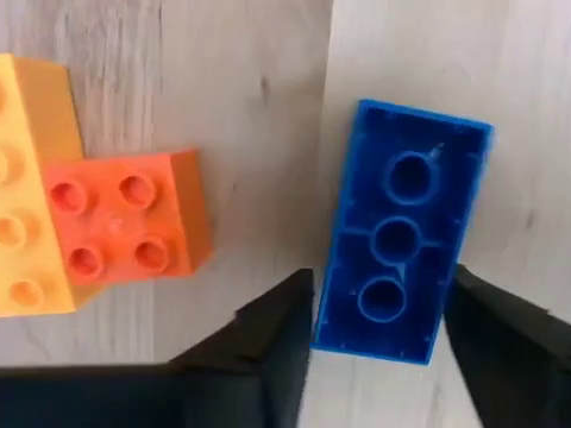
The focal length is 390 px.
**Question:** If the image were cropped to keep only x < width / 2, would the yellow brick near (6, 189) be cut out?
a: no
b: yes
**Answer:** a

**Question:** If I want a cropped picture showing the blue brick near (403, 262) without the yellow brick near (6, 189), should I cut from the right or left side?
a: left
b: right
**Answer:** a

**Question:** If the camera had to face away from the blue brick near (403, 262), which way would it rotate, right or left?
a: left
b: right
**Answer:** a

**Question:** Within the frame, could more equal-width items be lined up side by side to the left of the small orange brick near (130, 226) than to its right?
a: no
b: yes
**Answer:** a

